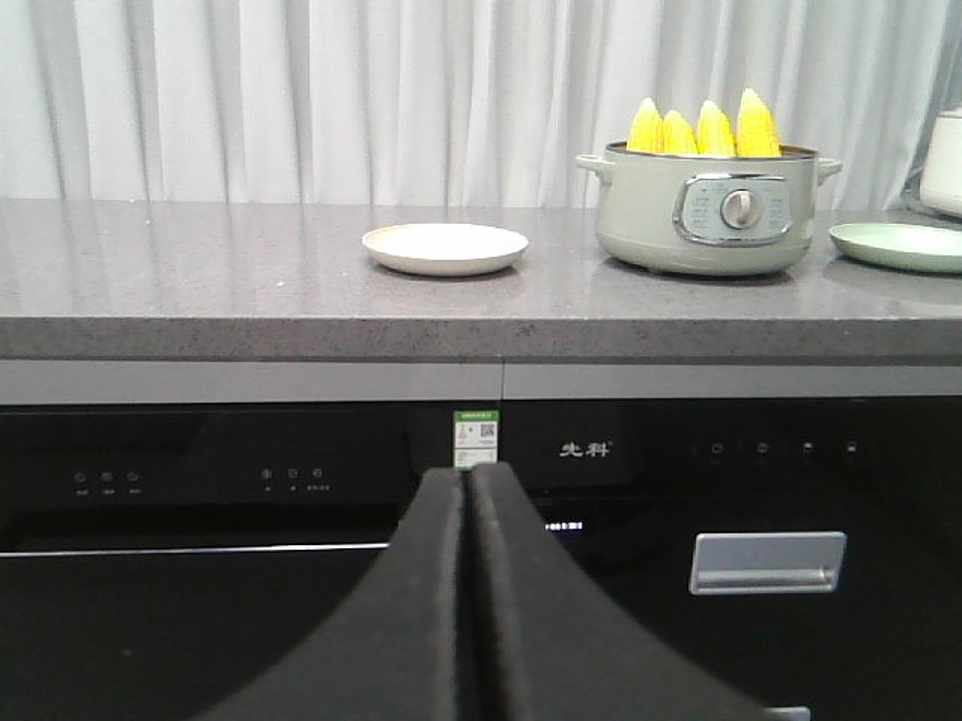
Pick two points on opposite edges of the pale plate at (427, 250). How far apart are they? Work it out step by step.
Real span: about 18.4 cm
Edge pixels: (367, 250), (523, 250)
Apparent span = 523 - 367 = 156 px
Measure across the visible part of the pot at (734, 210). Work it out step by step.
Real span: about 22.6 cm
Edge pixels: (599, 208), (814, 212)
Apparent span = sqrt((814 - 599)^2 + (212 - 208)^2) = 215 px
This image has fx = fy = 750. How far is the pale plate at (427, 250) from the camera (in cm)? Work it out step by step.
Distance = focal length * real span / apparent span = 750 * 18.4 / 156 = 88.5 cm
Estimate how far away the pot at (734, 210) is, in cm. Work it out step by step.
Distance = focal length * real span / apparent span = 750 * 22.6 / 215 = 78.8 cm
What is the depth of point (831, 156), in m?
1.29
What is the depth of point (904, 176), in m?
1.29
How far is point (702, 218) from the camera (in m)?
0.77
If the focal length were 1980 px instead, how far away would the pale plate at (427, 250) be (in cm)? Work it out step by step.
Distance = focal length * real span / apparent span = 1980 * 18.4 / 156 = 233.5 cm
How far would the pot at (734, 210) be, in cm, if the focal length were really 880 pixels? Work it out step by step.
Distance = focal length * real span / apparent span = 880 * 22.6 / 215 = 92.5 cm
